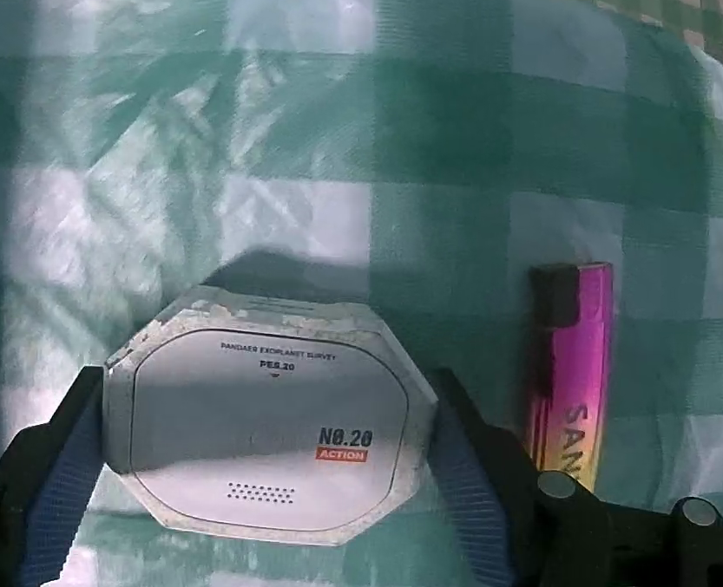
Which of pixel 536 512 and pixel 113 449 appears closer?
pixel 536 512

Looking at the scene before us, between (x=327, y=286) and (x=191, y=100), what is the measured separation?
0.05 metres

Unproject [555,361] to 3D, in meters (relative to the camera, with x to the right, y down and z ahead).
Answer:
(0.047, 0.017, 0.124)

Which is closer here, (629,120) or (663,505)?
(629,120)

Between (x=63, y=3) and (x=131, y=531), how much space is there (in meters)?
0.14

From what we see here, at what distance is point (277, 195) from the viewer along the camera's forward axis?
0.395 ft

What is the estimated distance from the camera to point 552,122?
0.12 meters

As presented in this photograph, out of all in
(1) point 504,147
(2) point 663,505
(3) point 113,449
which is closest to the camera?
(3) point 113,449

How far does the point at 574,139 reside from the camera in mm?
126

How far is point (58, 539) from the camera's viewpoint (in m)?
0.07

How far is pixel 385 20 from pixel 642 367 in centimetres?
11.6

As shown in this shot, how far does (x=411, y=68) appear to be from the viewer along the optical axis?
4.65 inches

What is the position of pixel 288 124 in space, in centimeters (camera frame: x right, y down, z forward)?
(-1.6, -3.9, 11.8)

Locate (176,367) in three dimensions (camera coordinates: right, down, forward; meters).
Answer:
(-0.035, 0.015, 0.099)

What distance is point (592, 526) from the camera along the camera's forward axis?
7.3 centimetres

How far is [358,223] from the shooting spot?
0.12 metres

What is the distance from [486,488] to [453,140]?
7.8cm

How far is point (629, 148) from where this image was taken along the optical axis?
128 millimetres

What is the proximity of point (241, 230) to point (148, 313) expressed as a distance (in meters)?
0.03

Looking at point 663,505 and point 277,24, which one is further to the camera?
point 663,505

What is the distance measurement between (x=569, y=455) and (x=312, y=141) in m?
0.10

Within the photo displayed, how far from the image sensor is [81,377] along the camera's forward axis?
100 mm

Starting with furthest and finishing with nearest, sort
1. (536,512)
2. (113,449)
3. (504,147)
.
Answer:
1. (504,147)
2. (113,449)
3. (536,512)
